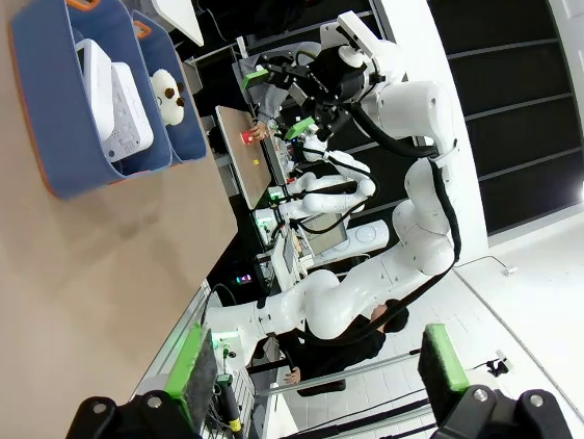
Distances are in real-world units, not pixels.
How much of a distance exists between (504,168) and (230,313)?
4.425m

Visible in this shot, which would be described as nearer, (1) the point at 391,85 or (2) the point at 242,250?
(1) the point at 391,85

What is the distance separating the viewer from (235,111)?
7.465 feet

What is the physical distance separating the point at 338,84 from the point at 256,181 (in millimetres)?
1829

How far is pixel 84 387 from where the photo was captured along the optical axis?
0.328 meters

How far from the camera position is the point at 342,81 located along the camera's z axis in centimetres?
49.6

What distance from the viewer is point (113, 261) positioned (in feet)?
1.531

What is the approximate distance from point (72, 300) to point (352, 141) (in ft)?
15.180

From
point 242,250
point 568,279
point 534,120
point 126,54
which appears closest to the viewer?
point 126,54

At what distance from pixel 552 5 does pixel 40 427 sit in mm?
5618

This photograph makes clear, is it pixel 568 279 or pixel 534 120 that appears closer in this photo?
pixel 568 279

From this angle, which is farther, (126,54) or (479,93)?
(479,93)

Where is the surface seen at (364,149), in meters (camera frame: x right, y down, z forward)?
(0.929, -0.909, 4.753)

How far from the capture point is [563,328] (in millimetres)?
2488

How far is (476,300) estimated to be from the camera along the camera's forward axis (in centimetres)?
353.1

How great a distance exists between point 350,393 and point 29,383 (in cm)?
297.2

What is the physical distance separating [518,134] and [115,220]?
4.897 meters

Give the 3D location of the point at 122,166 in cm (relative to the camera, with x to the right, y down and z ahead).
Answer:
(-26.1, -8.1, 53.6)

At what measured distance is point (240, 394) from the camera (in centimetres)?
101.3

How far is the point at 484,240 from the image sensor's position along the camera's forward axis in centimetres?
442.8

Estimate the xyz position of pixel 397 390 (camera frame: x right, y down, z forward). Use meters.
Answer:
(0.823, 1.340, 2.667)

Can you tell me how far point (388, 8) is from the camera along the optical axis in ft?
12.863

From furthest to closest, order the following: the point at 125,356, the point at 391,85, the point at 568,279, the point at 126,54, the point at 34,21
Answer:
the point at 568,279, the point at 391,85, the point at 126,54, the point at 125,356, the point at 34,21
